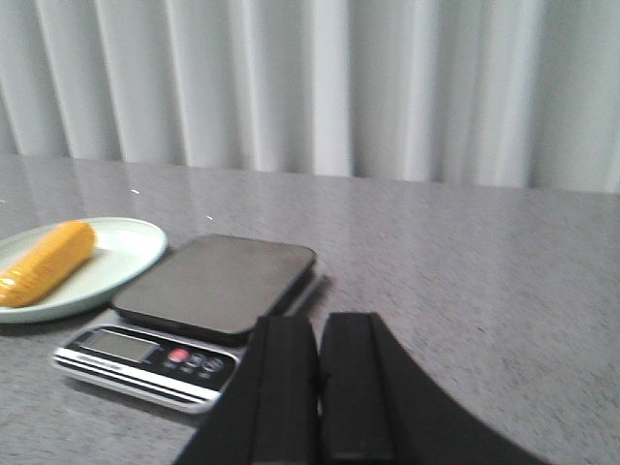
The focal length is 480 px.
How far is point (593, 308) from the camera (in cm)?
40.9
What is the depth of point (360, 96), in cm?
72.8
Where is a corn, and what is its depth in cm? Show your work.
Location: (65, 247)
Opposite edges: (31, 249), (60, 283)
Span in pixels = sqrt((60 - 31)^2 + (283 - 249)^2) = 45 px
Real span ≈ 4.4 cm
Distance from the camera = focal length * real span / span in pixels = 480 * 4.4 / 45 = 46.9 cm
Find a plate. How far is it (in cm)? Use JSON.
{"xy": [130, 244], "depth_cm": 54.3}
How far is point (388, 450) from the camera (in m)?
0.07
